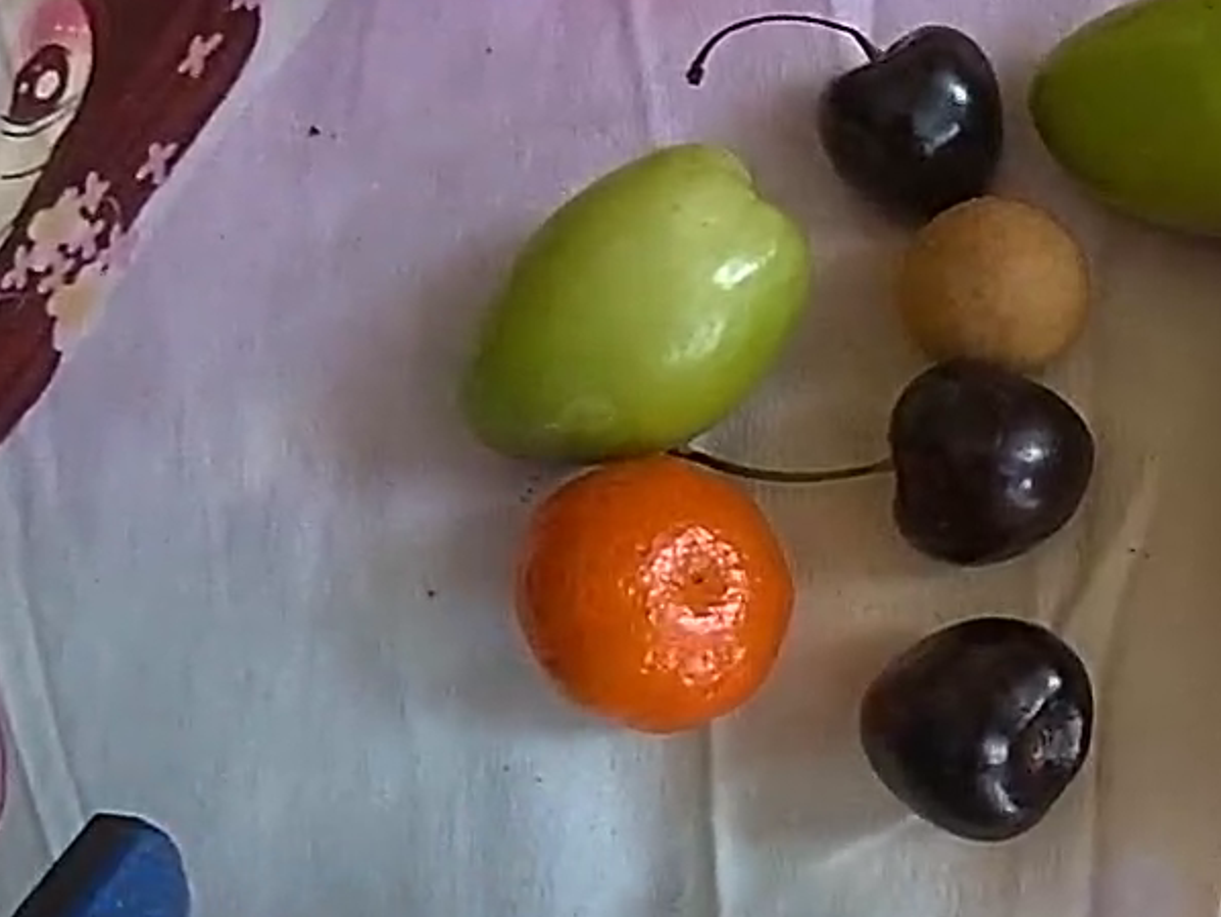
1. Suppose wrapping paper unrolled sideways across the frame reached the dark cherry at (983, 709) first and the tangerine at (654, 589) second. Which edge, right or left, did it start at?
Right.
2. Which way should a wrist camera swing, left or right, to re-center its view from the dark cherry at (983, 709) to the tangerine at (654, 589)?
Left.
